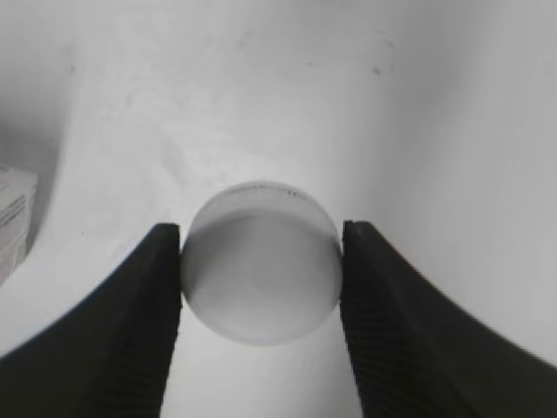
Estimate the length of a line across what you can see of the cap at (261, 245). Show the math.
Actual size ≈ 4.0 cm
Endpoints: (261, 182), (261, 345)
Size in pixels = 345 - 182 = 163 px
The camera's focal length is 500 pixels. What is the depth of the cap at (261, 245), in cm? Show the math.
Depth = focal length × actual size / size in pixels = 500 × 4.0 / 163 = 12.3 cm
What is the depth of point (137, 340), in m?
0.08
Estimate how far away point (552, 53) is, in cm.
25.4
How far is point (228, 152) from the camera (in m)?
0.27
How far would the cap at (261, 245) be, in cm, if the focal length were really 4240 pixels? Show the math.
Depth = focal length × actual size / size in pixels = 4240 × 4.0 / 163 = 104.0 cm
